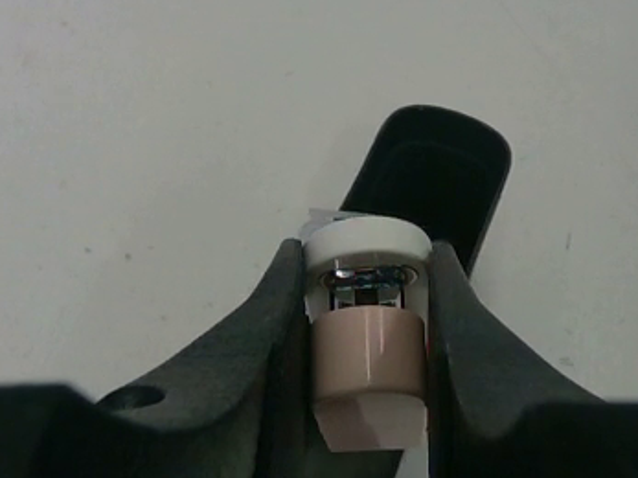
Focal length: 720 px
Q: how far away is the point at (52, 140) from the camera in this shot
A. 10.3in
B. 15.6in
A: B. 15.6in
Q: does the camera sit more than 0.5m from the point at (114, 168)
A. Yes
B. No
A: B. No
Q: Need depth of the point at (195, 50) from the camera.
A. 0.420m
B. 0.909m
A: A. 0.420m
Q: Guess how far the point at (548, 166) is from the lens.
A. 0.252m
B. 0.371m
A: B. 0.371m
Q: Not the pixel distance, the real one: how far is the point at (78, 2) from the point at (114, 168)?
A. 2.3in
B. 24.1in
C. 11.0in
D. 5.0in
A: D. 5.0in
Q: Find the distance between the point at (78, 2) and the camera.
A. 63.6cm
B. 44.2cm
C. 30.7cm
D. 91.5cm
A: B. 44.2cm
